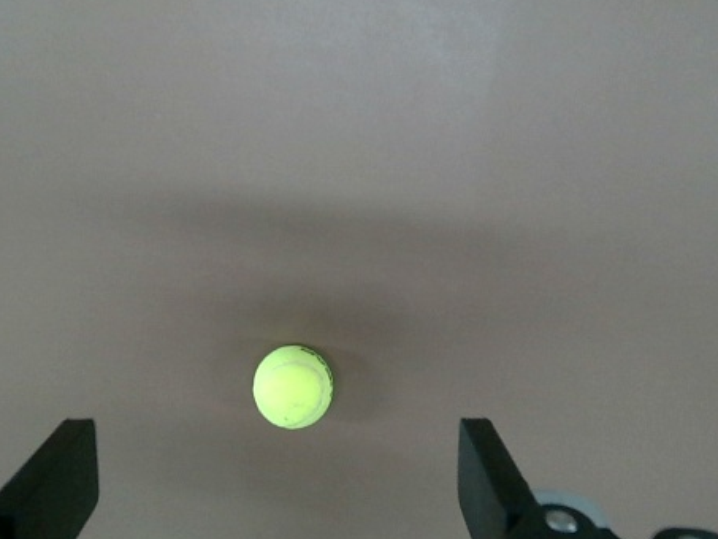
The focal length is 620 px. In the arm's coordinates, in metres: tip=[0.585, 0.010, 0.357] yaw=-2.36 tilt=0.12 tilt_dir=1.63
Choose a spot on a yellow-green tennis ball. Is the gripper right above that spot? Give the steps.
Yellow-green tennis ball: pixel (294, 382)
Where the gripper would land: (339, 197)
Gap right in the picture ≈ -0.036 m
Gap up in the picture ≈ -0.143 m
Picture right, in the arm's axes = (cos(yaw), sin(yaw)) = (cos(-2.36), sin(-2.36)) = (-0.710, -0.704)
Picture up, in the arm's axes = (-sin(yaw), cos(yaw)) = (0.704, -0.710)
Move = gap right × picture right + gap up × picture up = -0.036 × (-0.710, -0.704) + (-0.143) × (0.704, -0.710) = (-0.075, 0.127) m
Target = tip + move = (0.585, 0.010) + (-0.075, 0.127) = (0.510, 0.137) m
Distance to move = √((-0.075)² + 0.127²) = 0.147 m
Lined up (within 0.02 m)? 0.147 ≥ 0.02, so no
